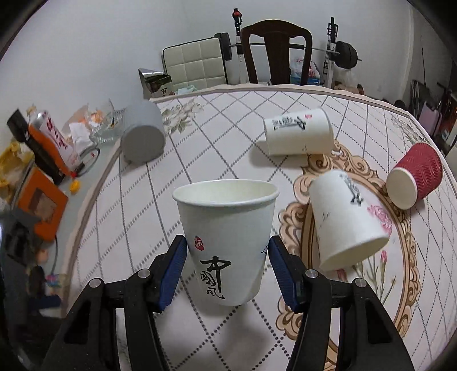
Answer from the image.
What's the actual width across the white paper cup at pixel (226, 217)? 0.05 m
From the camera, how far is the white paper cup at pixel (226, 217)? 0.08 m
